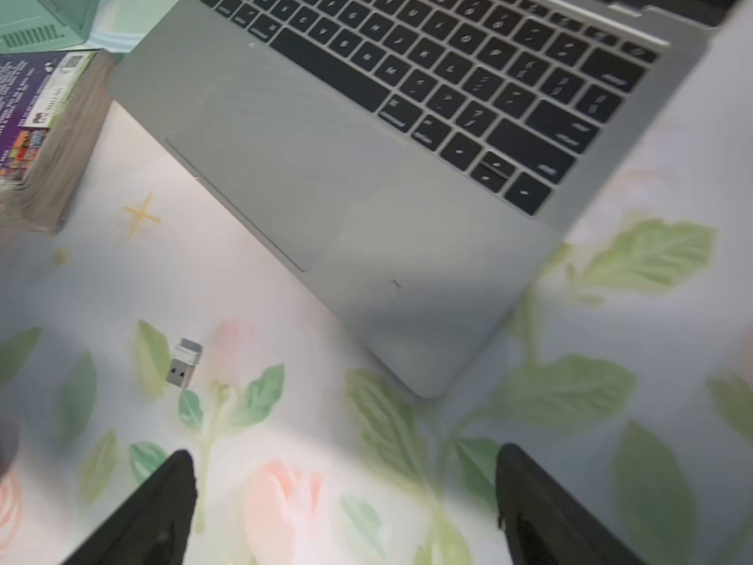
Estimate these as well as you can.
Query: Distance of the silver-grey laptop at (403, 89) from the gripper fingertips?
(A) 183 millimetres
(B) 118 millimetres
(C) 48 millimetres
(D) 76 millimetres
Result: (A) 183 millimetres
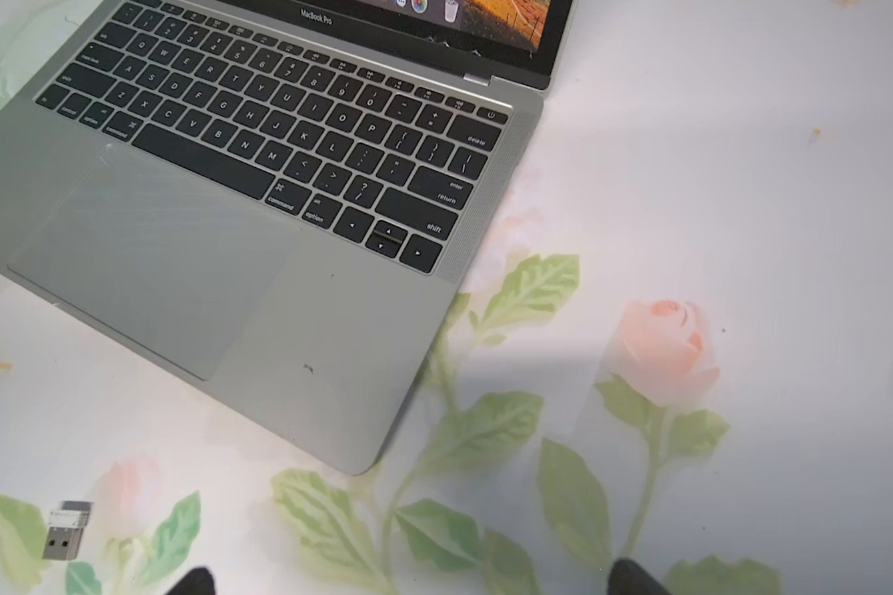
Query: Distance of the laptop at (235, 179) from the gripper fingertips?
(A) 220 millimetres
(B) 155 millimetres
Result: (A) 220 millimetres
